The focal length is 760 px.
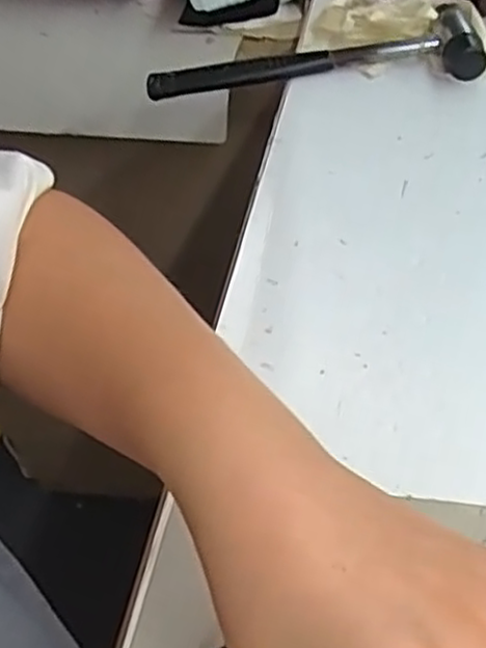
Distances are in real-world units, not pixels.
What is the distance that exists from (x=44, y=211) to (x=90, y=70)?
356mm

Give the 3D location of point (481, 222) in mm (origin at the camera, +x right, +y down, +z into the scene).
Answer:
(135, -57, 419)

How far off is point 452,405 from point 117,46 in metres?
0.464

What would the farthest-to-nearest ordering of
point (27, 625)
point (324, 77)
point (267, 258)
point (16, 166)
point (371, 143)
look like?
point (324, 77)
point (371, 143)
point (267, 258)
point (16, 166)
point (27, 625)

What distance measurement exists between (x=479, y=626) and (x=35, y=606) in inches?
5.27

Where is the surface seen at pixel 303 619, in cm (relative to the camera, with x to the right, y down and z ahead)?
(1.6, 7.5, 19.5)

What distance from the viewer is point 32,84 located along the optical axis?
0.665 metres

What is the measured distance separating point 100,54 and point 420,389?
0.448 meters

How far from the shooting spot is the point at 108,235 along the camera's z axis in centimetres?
33.4

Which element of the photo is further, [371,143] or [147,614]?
[371,143]

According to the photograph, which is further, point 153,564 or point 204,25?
point 204,25

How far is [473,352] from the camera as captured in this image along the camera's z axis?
35.9 centimetres

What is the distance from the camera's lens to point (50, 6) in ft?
2.279

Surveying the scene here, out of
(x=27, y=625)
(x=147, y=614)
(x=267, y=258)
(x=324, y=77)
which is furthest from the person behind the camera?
(x=324, y=77)

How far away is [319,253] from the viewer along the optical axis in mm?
416

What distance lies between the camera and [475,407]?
34.0cm

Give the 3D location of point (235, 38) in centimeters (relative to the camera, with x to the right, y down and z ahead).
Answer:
(-0.6, -23.8, 62.7)

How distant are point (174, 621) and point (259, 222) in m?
0.223

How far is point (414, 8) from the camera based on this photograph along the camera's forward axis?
517 millimetres

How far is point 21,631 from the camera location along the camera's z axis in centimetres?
23.8

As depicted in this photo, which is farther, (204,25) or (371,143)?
(204,25)

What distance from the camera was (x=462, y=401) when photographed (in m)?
0.342

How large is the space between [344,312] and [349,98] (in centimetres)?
20.0
